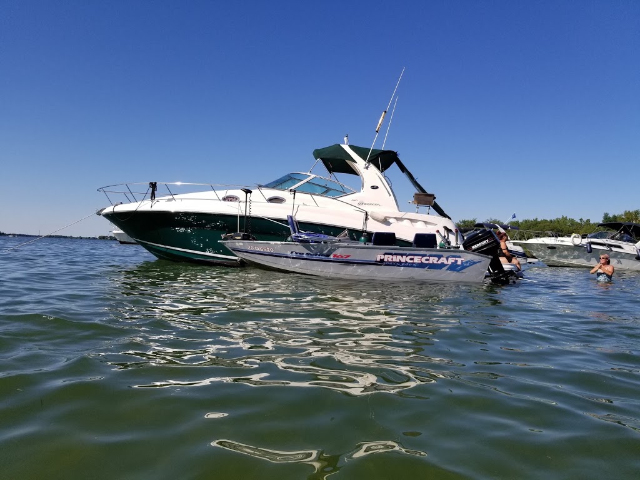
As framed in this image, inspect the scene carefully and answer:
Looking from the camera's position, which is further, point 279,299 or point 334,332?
point 279,299

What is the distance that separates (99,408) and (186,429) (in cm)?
62

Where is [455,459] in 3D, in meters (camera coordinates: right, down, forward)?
(0.66, 1.06, 1.82)

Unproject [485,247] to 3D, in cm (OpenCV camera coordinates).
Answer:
(413, 18, 936)

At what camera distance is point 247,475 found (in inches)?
64.4

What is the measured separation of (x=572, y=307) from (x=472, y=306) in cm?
204

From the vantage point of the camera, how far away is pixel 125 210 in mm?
11820

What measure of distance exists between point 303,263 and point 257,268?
1.66 m

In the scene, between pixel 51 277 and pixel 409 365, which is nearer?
pixel 409 365

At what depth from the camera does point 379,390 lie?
8.43 feet

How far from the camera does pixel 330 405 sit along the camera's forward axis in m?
2.33

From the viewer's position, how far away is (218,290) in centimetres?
695

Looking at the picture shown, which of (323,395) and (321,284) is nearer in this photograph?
(323,395)

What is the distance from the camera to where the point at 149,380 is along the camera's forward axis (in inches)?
103

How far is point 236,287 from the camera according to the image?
24.1 ft

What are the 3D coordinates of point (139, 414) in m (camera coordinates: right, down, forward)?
(-1.03, 1.00, 2.14)

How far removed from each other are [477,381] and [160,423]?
2207 mm

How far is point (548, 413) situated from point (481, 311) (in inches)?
144

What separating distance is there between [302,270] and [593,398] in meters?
7.64

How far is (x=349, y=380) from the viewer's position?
275 cm

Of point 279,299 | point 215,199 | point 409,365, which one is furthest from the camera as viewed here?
point 215,199

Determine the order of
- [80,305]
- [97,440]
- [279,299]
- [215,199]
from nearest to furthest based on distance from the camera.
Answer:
[97,440], [80,305], [279,299], [215,199]

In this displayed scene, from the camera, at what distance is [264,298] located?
6.16 m
